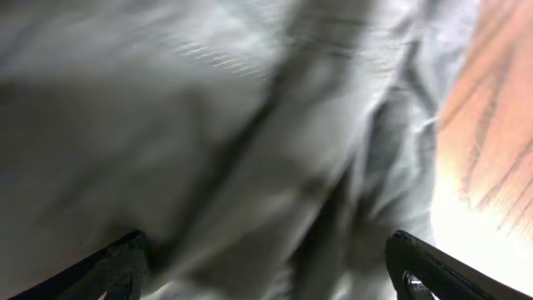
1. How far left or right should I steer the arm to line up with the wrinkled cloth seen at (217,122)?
0.9 inches to the left
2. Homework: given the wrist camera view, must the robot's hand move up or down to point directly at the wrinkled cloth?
Up
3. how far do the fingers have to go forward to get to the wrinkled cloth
1.9 inches
